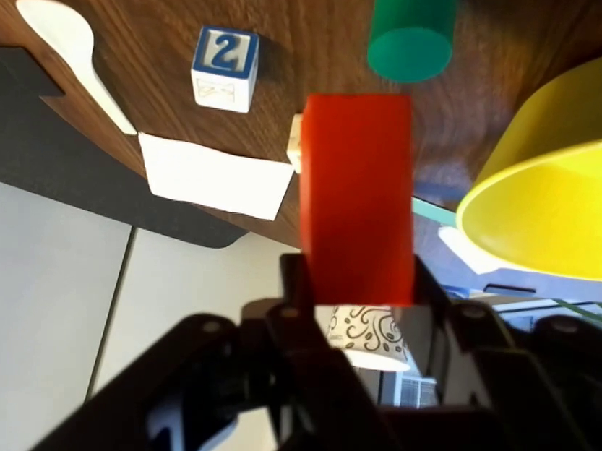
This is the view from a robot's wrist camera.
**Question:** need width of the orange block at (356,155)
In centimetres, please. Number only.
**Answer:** 3.1

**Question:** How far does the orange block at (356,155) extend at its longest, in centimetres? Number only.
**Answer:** 6.0

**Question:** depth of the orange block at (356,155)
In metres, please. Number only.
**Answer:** 0.153

